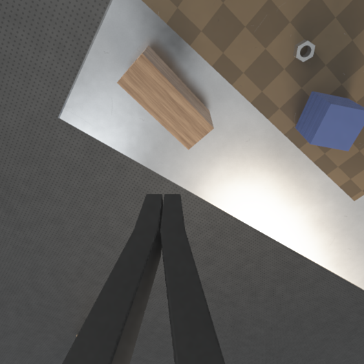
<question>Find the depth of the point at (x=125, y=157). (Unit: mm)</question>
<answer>Estimated at 1061 millimeters.</answer>
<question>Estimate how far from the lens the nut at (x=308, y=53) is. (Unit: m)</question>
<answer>0.251 meters.</answer>
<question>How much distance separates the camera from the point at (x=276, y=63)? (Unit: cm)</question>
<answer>That's 26.1 centimeters.</answer>
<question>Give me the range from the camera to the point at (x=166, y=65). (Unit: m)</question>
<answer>It's about 0.259 meters away.</answer>
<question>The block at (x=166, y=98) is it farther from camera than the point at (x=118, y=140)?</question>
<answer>nope</answer>
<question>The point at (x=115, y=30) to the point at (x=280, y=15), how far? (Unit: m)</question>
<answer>Estimated: 0.153 meters.</answer>
